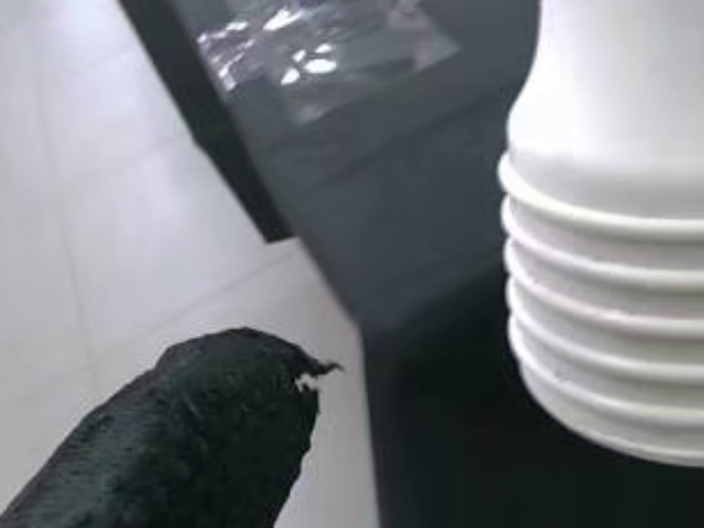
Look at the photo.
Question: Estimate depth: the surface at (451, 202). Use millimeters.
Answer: 231 millimeters from the camera.

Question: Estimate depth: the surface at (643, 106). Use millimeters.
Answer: 89 millimeters from the camera.

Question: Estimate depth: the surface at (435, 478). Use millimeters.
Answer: 212 millimeters from the camera.

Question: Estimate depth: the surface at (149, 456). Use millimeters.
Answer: 75 millimeters from the camera.

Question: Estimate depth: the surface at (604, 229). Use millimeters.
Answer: 92 millimeters from the camera.

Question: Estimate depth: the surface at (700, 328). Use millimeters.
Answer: 91 millimeters from the camera.

